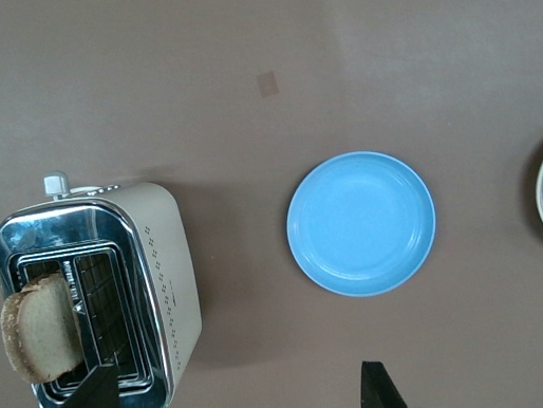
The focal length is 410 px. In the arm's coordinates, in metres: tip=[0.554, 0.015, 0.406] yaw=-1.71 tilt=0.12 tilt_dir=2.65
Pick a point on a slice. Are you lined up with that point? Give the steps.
Slice: at (40, 335)
Going straight down, the gripper lands at: (273, 200)
Gap right in the picture: about -0.219 m
Gap up in the picture: about -0.092 m
Picture right, in the arm's axes = (cos(yaw), sin(yaw)) = (cos(-1.71), sin(-1.71)) = (-0.139, -0.990)
Picture up, in the arm's axes = (-sin(yaw), cos(yaw)) = (0.990, -0.139)
Move = gap right * picture right + gap up * picture up = -0.219 * (-0.139, -0.990) + (-0.092) * (0.990, -0.139) = (-0.061, 0.230) m
Goal = tip + move = (0.554, 0.015) + (-0.061, 0.230) = (0.493, 0.245) m
Distance to move = sqrt((-0.061)^2 + 0.230^2) = 0.238 m
Lined up (within 0.02 m)? 0.238 >= 0.02, so no
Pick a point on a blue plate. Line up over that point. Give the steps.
Blue plate: at (360, 224)
Going straight down, the gripper lands at: (273, 200)
Gap right in the picture: about 0.120 m
Gap up in the picture: about -0.035 m
Picture right, in the arm's axes = (cos(yaw), sin(yaw)) = (cos(-1.71), sin(-1.71)) = (-0.139, -0.990)
Picture up, in the arm's axes = (-sin(yaw), cos(yaw)) = (0.990, -0.139)
Move = gap right * picture right + gap up * picture up = 0.120 * (-0.139, -0.990) + (-0.035) * (0.990, -0.139) = (-0.051, -0.114) m
Goal = tip + move = (0.554, 0.015) + (-0.051, -0.114) = (0.503, -0.099) m
Distance to move = sqrt((-0.051)^2 + (-0.114)^2) = 0.125 m
Lined up before moving (within 0.02 m)? 0.125 >= 0.02, so no
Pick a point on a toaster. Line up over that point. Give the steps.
Toaster: at (113, 238)
Going straight down, the gripper lands at: (273, 200)
Gap right in the picture: about -0.150 m
Gap up in the picture: about -0.004 m
Picture right, in the arm's axes = (cos(yaw), sin(yaw)) = (cos(-1.71), sin(-1.71)) = (-0.139, -0.990)
Picture up, in the arm's axes = (-sin(yaw), cos(yaw)) = (0.990, -0.139)
Move = gap right * picture right + gap up * picture up = -0.150 * (-0.139, -0.990) + (-0.004) * (0.990, -0.139) = (0.017, 0.149) m
Goal = tip + move = (0.554, 0.015) + (0.017, 0.149) = (0.571, 0.164) m
Distance to move = sqrt(0.017^2 + 0.149^2) = 0.150 m
Lined up before moving (within 0.02 m)? 0.150 >= 0.02, so no
